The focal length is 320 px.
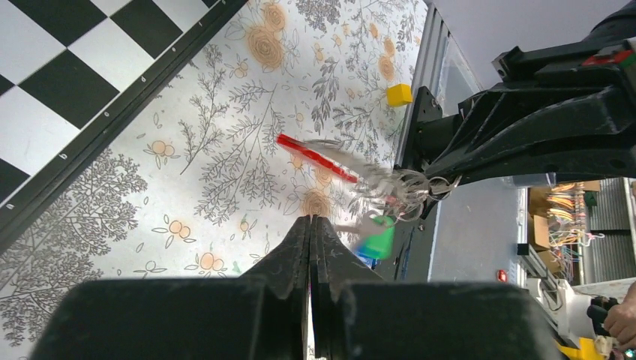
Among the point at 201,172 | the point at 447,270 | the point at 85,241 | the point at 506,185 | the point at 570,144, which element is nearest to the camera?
the point at 570,144

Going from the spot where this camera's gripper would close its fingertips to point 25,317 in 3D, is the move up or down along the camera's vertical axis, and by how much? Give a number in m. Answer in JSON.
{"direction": "down", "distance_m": 0.056}

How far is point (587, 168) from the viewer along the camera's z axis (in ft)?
0.58

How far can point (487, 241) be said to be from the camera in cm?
65.3

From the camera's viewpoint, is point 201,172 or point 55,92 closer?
point 55,92

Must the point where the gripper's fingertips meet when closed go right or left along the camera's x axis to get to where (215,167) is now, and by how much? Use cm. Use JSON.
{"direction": "left", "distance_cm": 8.5}

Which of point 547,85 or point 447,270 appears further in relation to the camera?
point 447,270

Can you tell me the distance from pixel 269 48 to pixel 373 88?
17.3 centimetres

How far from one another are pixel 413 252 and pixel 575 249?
3615 mm

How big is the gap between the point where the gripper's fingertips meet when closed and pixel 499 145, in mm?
133

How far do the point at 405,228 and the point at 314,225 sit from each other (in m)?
0.35

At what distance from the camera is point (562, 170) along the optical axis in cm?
18.9

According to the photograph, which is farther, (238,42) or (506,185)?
(506,185)

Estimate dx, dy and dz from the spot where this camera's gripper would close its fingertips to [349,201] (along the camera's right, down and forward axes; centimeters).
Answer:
(3.7, 0.2, 23.0)

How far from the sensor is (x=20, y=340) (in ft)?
0.58

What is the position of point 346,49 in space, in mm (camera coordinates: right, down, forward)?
(35, -174, 417)

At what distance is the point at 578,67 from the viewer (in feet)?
0.53

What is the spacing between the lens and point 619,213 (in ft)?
10.95

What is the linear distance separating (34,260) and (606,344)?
45.74 inches

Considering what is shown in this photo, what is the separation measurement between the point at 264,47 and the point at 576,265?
3795mm

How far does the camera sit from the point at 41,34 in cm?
18.5

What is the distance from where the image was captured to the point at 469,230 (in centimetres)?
59.5

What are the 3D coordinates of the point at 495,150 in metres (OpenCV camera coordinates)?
(0.112, -0.021, 0.204)

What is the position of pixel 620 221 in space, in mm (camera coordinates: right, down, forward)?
(3096, 393, 3282)

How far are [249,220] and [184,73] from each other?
0.441 ft

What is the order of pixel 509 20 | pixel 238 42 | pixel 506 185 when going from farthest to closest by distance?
pixel 506 185 → pixel 509 20 → pixel 238 42

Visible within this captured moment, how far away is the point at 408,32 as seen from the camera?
0.54 metres
